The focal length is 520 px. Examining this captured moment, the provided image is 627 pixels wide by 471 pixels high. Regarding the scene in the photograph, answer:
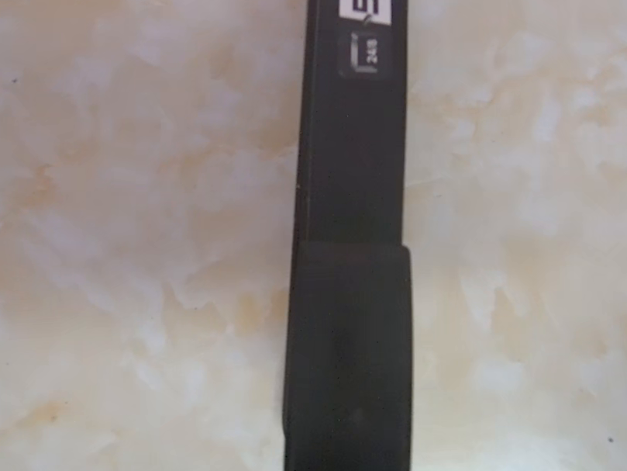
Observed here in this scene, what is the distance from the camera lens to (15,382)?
18.2 centimetres

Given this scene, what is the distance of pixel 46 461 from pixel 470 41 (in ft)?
0.64

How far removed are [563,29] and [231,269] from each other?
0.13m

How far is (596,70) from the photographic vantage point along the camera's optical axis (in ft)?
0.55

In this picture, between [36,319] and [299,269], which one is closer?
[299,269]

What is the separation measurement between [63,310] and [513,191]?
0.513ft

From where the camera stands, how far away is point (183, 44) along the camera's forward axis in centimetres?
17.5

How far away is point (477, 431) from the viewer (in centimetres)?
17.4

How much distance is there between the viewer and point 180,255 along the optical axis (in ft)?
0.58

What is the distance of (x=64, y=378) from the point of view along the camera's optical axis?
0.592 ft

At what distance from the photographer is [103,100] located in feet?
0.58

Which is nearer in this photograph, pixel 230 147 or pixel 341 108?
pixel 341 108

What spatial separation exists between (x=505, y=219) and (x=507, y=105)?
35 mm

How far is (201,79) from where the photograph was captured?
175 millimetres

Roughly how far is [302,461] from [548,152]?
121mm

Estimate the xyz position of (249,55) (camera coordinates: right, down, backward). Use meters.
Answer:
(-0.022, -0.056, -0.174)

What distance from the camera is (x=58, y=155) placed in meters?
0.18

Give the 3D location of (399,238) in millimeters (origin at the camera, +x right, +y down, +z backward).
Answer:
(20, 1, -125)

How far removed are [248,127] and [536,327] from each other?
0.11 m

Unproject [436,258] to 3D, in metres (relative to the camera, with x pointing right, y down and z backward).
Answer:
(0.041, 0.007, -0.173)

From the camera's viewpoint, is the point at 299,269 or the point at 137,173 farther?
the point at 137,173
